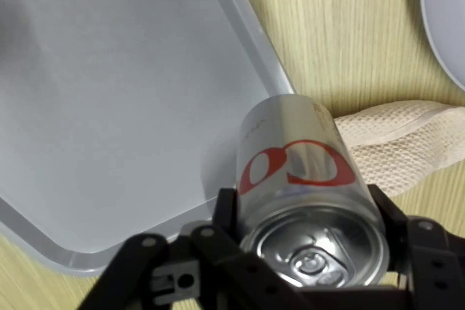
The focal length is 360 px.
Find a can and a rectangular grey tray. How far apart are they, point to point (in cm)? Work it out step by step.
Can: pixel (310, 219), depth ≈ 12.8 cm
Rectangular grey tray: pixel (76, 141), depth ≈ 31.2 cm
Gap across the image ≈ 16.6 cm
Depth gap = 31.2 − 12.8 = 18.4 cm
Straight-line distance = √(gap across the image² + depth gap²) = √(16.6² + 18.4²) = 24.8 cm
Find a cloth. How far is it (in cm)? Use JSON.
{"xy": [409, 137], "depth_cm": 29.7}
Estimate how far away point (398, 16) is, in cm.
26.9
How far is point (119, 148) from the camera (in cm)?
31.8
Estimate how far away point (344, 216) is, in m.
0.126
